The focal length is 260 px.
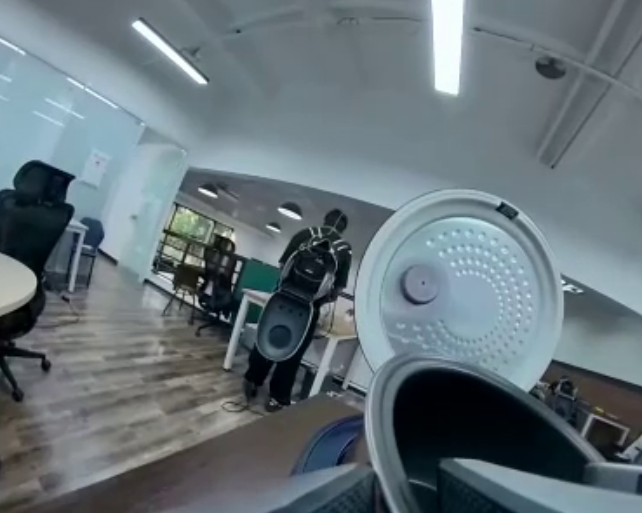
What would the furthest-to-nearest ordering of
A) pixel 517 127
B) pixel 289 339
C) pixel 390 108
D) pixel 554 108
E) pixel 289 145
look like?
pixel 289 145 → pixel 390 108 → pixel 517 127 → pixel 554 108 → pixel 289 339

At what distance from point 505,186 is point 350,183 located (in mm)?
1803

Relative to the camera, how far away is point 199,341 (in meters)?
2.74

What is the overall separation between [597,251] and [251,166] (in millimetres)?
4607

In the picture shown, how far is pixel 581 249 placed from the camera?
197.0cm

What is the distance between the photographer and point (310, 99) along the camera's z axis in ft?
12.50

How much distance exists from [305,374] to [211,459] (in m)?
2.08

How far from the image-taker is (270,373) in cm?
189.1

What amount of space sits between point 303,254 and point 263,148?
273.8 centimetres

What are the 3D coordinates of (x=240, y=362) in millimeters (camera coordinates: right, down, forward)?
(-827, 990, 2498)

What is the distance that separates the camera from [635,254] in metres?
1.64

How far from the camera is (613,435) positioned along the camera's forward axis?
1525mm

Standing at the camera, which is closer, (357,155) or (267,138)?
(357,155)

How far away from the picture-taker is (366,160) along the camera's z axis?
3265 mm

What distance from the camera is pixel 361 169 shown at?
3.27m

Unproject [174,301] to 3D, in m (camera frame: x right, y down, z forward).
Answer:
(-2.210, 0.570, 3.932)

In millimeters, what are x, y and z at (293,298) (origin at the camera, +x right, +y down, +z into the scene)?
(-187, 267, 1757)

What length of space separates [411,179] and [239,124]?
296.6cm

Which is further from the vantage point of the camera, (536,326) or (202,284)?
(202,284)

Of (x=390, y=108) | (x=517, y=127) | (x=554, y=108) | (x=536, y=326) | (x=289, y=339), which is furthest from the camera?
(x=390, y=108)

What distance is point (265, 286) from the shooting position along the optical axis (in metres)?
3.40

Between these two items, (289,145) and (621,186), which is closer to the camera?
(621,186)

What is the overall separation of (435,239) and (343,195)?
3.12m
